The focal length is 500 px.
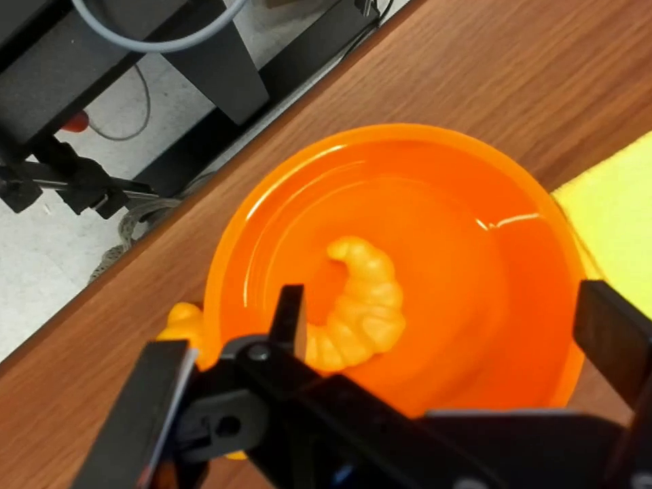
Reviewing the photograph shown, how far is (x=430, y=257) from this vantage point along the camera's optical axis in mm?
237

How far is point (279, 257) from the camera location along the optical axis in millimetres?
239

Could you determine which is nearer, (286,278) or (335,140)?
(335,140)

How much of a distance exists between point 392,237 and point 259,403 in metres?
0.140

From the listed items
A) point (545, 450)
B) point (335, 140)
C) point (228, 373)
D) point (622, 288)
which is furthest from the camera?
point (622, 288)

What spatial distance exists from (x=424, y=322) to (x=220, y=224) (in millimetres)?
109

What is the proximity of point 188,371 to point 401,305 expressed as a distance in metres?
0.143

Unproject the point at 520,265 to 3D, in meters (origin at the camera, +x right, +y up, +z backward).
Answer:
(0.088, -0.009, -0.220)

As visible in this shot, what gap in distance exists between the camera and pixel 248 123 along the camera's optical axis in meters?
0.924

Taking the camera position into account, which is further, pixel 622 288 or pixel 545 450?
pixel 622 288

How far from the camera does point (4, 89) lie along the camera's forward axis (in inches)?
10.84

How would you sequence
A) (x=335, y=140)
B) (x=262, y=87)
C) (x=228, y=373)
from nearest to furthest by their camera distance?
(x=228, y=373) → (x=335, y=140) → (x=262, y=87)

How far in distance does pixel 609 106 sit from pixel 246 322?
0.668ft

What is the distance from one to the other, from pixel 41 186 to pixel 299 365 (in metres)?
0.240

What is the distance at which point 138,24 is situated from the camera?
271 millimetres

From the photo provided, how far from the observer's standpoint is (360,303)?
0.754 ft

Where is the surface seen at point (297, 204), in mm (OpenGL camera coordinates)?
(-13, 18, -230)

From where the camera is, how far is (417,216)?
0.236 m

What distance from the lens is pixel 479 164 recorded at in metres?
0.200

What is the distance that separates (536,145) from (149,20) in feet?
0.693

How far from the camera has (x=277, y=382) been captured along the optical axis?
10.2 cm

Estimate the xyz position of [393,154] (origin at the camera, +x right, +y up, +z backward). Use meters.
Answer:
(0.029, 0.038, -0.211)

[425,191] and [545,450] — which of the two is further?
[425,191]
